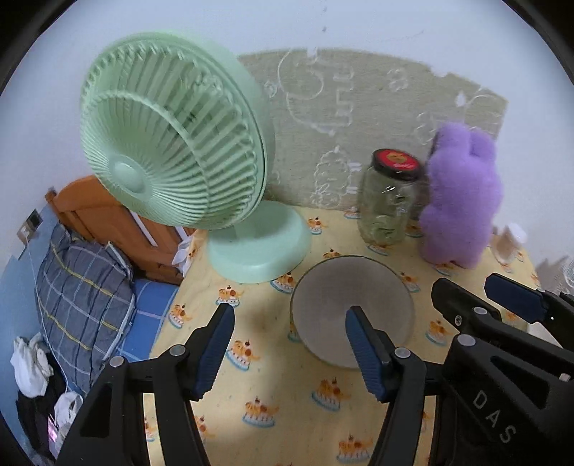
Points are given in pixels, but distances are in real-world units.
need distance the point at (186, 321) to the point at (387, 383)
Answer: 286mm.
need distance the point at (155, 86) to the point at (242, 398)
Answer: 299mm.
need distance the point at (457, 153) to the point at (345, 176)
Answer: 197mm.
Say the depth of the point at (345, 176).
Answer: 359mm.
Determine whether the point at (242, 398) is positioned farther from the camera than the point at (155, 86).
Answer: Yes.
